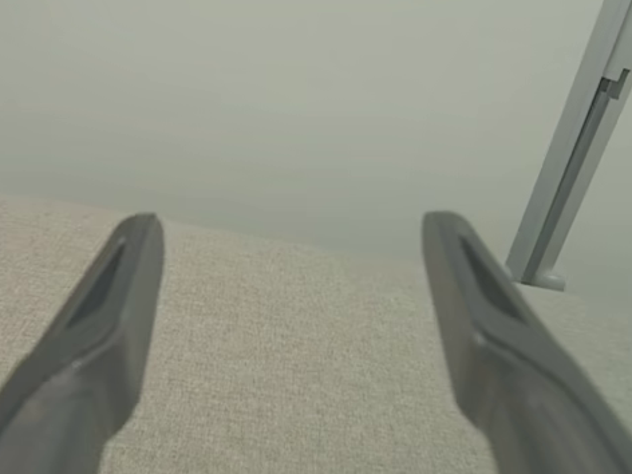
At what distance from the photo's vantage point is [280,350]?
363 millimetres

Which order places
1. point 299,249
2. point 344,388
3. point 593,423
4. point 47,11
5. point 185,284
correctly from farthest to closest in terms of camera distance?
1. point 47,11
2. point 299,249
3. point 185,284
4. point 344,388
5. point 593,423

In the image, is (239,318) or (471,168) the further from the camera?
(471,168)

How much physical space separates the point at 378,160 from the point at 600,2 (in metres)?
0.289

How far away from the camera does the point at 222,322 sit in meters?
0.377

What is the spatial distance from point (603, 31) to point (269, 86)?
0.360 metres

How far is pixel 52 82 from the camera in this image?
69.8 cm

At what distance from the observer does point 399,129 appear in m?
0.736

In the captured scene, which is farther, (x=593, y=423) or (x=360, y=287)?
(x=360, y=287)

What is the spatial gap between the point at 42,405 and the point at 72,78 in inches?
27.10

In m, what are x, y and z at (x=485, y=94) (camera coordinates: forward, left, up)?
(0.717, -0.185, 0.155)

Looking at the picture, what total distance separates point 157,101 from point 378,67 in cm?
24.4

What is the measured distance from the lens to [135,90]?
2.313 feet

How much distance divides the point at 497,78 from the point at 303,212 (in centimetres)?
26.7

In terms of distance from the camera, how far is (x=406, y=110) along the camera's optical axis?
0.725m

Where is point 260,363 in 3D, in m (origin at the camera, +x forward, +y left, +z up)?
(0.351, 0.029, -0.064)

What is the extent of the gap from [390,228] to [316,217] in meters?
0.089

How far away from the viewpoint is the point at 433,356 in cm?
38.6

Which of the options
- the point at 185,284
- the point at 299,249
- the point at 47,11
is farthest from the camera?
the point at 47,11

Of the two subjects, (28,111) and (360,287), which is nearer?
(360,287)

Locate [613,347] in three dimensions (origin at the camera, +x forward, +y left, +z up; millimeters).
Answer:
(444, -192, -71)

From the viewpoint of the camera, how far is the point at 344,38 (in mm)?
681

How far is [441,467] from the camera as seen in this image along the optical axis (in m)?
0.309
